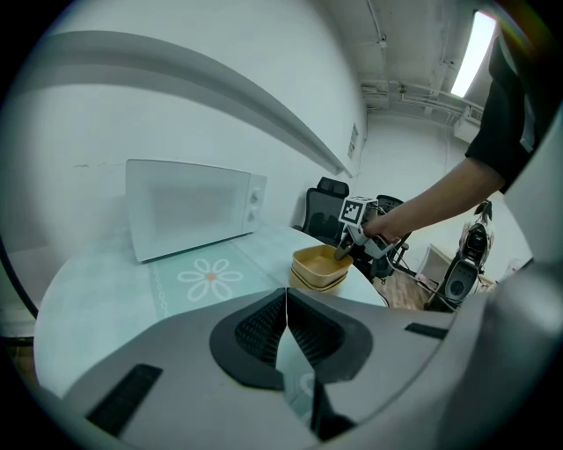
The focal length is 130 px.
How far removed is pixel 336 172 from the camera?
2.089 metres

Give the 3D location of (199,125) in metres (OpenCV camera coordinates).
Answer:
(-0.422, -0.497, 0.512)

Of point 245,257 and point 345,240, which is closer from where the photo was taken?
point 345,240

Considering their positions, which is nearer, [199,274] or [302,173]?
[199,274]

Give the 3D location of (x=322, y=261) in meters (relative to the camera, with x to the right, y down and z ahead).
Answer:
(0.125, 0.121, 0.406)

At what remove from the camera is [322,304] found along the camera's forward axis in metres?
0.078

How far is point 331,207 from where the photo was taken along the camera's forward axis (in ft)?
4.584

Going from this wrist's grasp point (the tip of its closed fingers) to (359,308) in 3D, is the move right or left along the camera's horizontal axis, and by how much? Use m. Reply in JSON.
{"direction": "right", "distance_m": 0.039}

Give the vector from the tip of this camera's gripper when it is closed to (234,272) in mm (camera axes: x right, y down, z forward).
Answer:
(-140, 78, 228)

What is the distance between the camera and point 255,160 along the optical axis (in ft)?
2.835

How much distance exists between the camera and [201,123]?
51.4cm

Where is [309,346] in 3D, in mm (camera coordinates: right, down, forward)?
(18, 87, 73)

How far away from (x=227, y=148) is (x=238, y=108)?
26.2 cm

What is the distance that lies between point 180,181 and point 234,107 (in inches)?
26.03

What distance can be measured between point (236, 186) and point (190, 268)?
0.924ft

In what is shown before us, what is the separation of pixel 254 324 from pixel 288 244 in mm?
506

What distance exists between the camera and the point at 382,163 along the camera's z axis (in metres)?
2.225

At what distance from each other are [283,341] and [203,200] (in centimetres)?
38.6

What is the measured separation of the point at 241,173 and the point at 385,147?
317.2 cm

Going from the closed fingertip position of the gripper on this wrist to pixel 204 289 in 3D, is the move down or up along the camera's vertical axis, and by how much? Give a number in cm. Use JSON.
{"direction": "down", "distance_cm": 9.5}

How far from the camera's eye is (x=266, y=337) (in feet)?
0.245

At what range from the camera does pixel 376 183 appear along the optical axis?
2.347 m

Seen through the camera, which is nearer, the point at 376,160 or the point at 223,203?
the point at 223,203

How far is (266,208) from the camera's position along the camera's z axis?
1.123 m

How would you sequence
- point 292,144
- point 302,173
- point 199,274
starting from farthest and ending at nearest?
point 302,173 > point 292,144 > point 199,274

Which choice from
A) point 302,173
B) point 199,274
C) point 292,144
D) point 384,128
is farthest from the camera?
point 384,128

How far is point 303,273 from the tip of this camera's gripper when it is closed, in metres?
0.203
